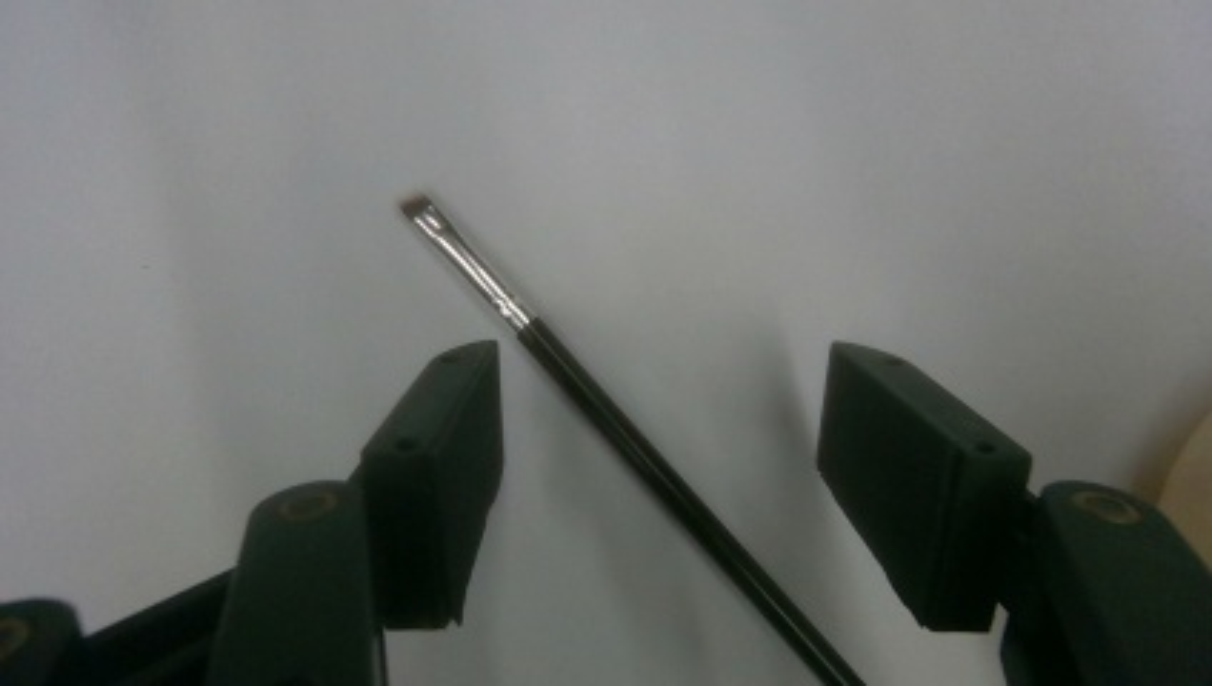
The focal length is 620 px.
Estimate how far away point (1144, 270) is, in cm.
12.4
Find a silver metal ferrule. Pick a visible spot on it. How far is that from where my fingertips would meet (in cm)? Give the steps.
Where the fingertips would meet: at (654, 379), depth ~ 11.2 cm
Silver metal ferrule: at (418, 207), depth ~ 12.7 cm
Ahead = object depth - fingertip depth = 12.7 - 11.2 = 1.5 cm
Right of the fingertips ~ -4.7 cm
Down from the fingertips ~ -3.4 cm
Straight-line distance = sqrt(ahead**2 + right**2 + down**2) = sqrt(1.5**2 + (-4.7)**2 + (-3.4)**2) = 6.0 cm
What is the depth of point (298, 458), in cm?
12.4
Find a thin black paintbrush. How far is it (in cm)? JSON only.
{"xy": [535, 335], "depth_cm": 12.3}
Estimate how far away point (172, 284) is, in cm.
12.6
